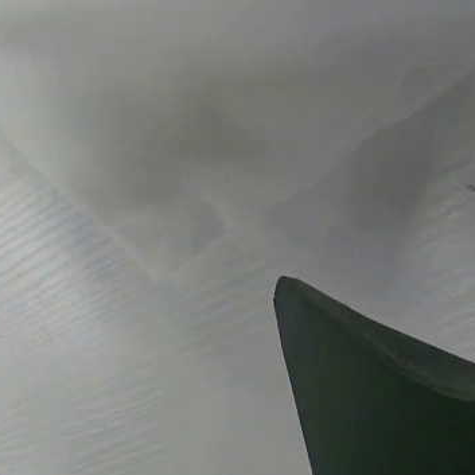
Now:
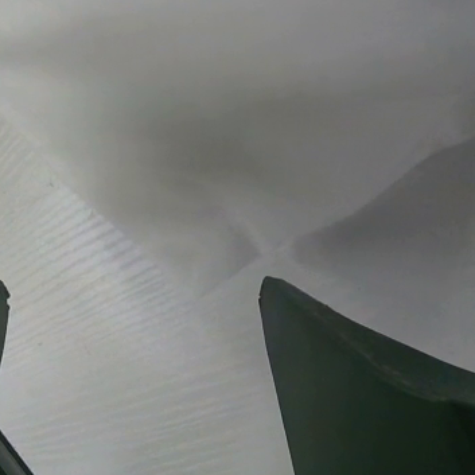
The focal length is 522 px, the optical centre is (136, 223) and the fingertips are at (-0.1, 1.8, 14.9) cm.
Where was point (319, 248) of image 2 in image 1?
[278, 221]
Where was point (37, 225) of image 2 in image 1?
out of view
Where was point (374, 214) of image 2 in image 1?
[326, 187]
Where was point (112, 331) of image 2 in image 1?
[74, 317]
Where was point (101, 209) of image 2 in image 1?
[72, 194]
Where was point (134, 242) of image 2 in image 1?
[102, 226]
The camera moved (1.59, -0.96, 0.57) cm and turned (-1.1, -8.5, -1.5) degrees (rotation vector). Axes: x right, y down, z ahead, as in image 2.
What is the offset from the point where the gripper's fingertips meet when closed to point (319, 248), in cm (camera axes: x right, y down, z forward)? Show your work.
Same point in image 1: (278, 221)
Lens distortion: small
Without the rotation = (278, 221) rotated by (1.1, 8.5, 1.5) degrees = (366, 216)
Shift in x = 366 − 319 = 47 px
Pixels from centre = 366 − 136 = 230 px
Depth = (focal length × move right − pixels from centre × move ahead) / shift = (522 × 1.59 − 230 × 0.57) / 47 = (829.98 − 131.1) / 47 = 698.88 / 47 = 14.9 cm
Right of the camera = (x − centre x) × depth / focal length = (319 − 136) × 14.9 / 522 = 5.2 cm
Down from the camera = (y − centre y) × depth / focal length = (248 − 223) × 14.9 / 522 = 0.7 cm
Offset = (right, down, depth) − fingertips = (5.2, 0.7, 14.9) − (-0.1, 1.8, 14.9) = (5.3, -1.1, 0.0) cm
Between the fingers? no
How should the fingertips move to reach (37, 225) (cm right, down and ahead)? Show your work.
Same point in image 1: out of view, so can't triangulate
Depth by eye ≈ 20.9 cm
Right of the camera = (x − centre x) × depth / focal length = (37 − 136) × 20.9 / 522 = -4.0 cm
Down from the camera = (y − centre y) × depth / focal length = (225 − 223) × 20.9 / 522 = 0.1 cm
Offset = (right, down, depth) − fingertips = (-4.0, 0.1, 20.9) − (-0.1, 1.8, 14.9) = (-3.9, -1.7, 6.0) cm
Between the fingers? no
